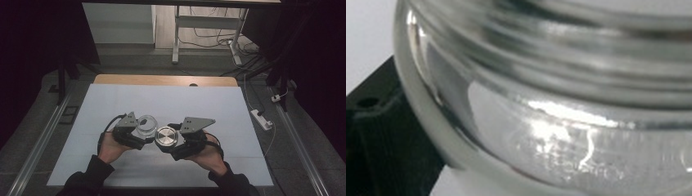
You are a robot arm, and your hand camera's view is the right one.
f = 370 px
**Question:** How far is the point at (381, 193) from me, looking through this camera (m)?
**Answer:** 0.084 m

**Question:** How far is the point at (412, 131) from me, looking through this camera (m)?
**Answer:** 0.087 m

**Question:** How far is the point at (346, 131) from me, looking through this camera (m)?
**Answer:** 0.082 m

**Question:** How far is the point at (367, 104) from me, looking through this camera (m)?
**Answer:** 0.083 m

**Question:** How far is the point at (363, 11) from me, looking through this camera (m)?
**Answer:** 0.304 m

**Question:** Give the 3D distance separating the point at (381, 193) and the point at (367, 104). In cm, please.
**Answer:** 1.9 cm

